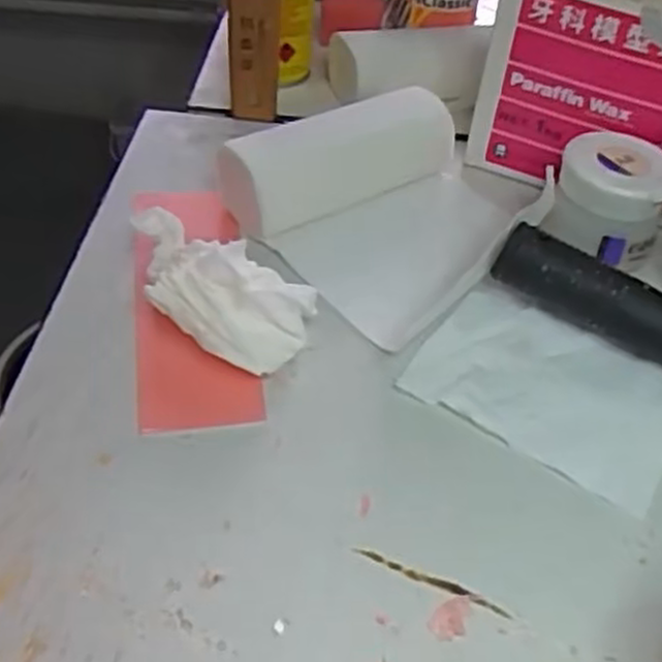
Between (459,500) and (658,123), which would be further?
(658,123)

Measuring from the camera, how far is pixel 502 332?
339mm

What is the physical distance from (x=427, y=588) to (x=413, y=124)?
219 millimetres

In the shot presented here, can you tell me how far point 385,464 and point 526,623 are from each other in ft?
0.24

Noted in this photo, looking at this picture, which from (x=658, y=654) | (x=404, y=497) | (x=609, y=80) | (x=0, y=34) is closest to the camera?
(x=658, y=654)

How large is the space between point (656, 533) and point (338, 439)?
117mm

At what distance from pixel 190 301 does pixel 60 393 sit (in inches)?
2.32

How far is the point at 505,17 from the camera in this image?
0.37 metres

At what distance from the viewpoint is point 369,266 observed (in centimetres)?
36.0

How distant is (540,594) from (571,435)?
0.224 ft

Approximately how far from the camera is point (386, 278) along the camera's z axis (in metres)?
0.35

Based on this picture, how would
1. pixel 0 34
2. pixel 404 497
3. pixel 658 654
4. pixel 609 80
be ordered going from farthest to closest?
1. pixel 0 34
2. pixel 609 80
3. pixel 404 497
4. pixel 658 654

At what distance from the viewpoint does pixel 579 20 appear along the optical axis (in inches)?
13.60

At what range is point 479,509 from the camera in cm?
28.1

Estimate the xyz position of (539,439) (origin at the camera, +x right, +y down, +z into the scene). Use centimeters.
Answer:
(7.9, 4.1, 30.2)

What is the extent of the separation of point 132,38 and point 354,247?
4.128 ft

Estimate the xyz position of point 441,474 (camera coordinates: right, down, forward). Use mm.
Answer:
(40, 52, 290)

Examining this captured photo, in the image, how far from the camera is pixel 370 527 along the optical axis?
27.4cm

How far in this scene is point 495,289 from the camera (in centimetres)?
35.0

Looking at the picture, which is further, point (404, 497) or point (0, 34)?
point (0, 34)

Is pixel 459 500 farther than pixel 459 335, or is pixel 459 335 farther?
pixel 459 335

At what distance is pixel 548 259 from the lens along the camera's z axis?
32.2cm

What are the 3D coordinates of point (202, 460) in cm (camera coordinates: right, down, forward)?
(-4.6, 4.6, 28.6)
